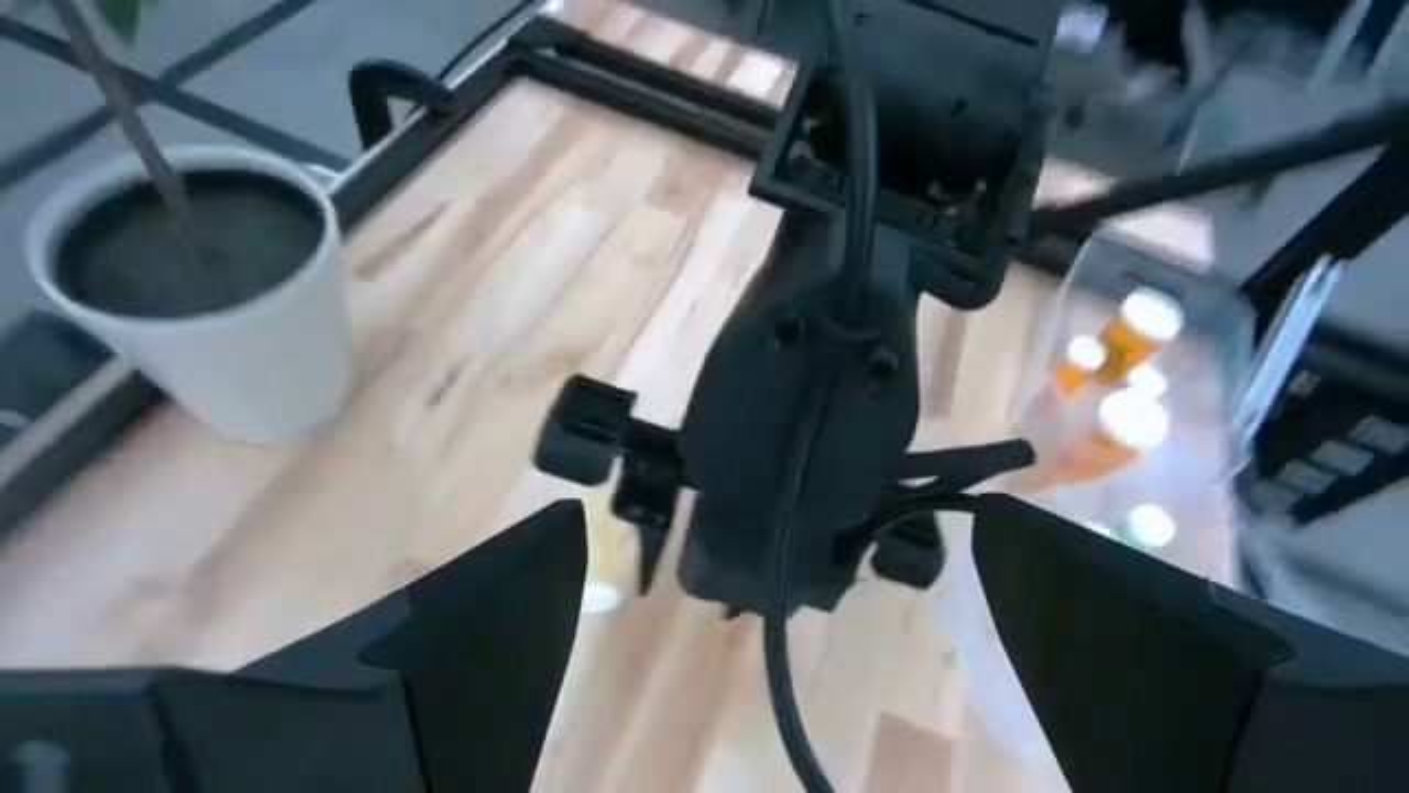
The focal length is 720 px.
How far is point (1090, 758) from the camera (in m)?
0.08
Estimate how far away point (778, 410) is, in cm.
19.0
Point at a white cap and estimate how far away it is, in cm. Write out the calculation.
Location: (1152, 311)
Opposite edges: (1127, 296), (1178, 330)
Size in the image = sqrt((1178 - 1127)^2 + (330 - 296)^2) = 61 px
Physical size: about 4.6 cm
Depth = focal length * physical size / size in the image = 720 * 4.6 / 61 = 54.3 cm
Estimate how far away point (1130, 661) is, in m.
0.07
